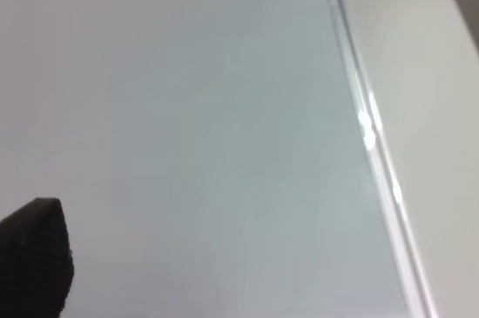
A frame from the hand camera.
What's the forward offset of the whiteboard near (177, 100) from the fingertips along the tool axis? Tell me briefly.
=> Approximately 33.9 centimetres.
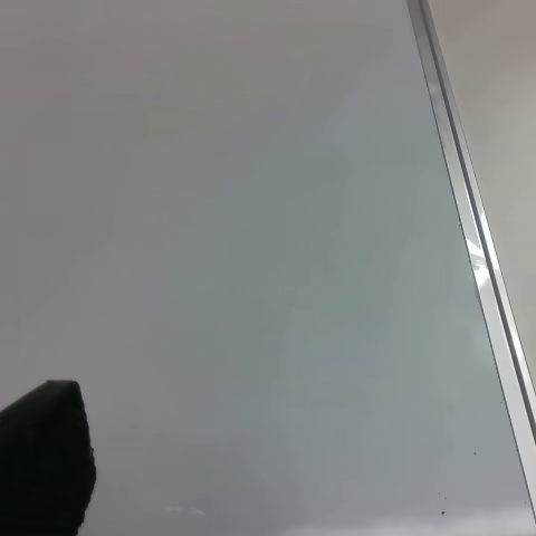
What's the forward offset of the whiteboard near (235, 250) from the fingertips along the tool axis? Tell me briefly.
=> Approximately 31.8 centimetres.
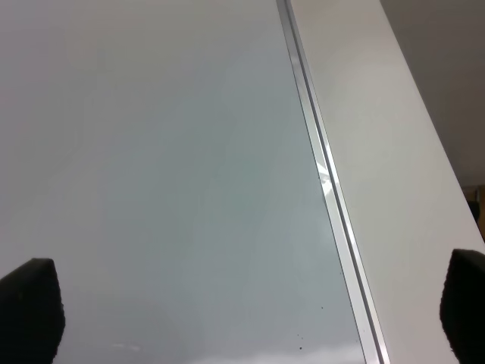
What's the forward offset of the whiteboard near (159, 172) from the fingertips along the tool axis? Tell me briefly.
=> Approximately 31.5 centimetres.
